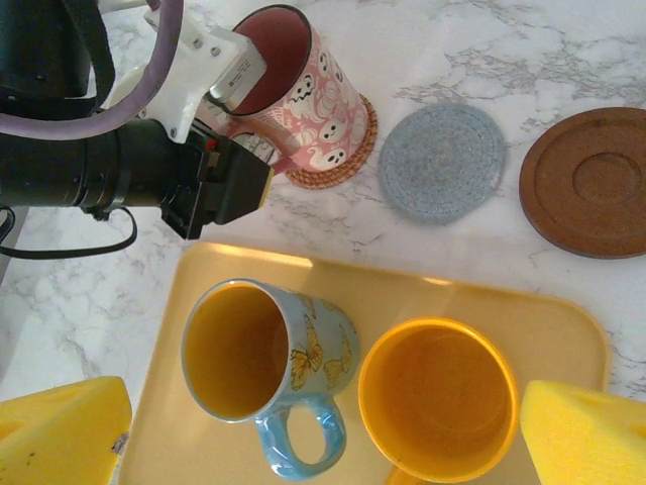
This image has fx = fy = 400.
Given the blue butterfly mug @ (267, 359) and the pink cup @ (313, 101), the farther one from the lens is the blue butterfly mug.
Given the brown wooden coaster @ (588, 182) and the yellow tray @ (202, 268), the farther one from the lens is the yellow tray.
Given the reddish woven coaster @ (348, 162) and the orange mug @ (439, 399), the farther one from the lens is the reddish woven coaster.
Given the point at (602, 305) and the grey-blue coaster @ (442, 162), the farther one from the lens is the grey-blue coaster @ (442, 162).
Given the point at (339, 139) and the point at (477, 434), the farther one from the lens is the point at (339, 139).
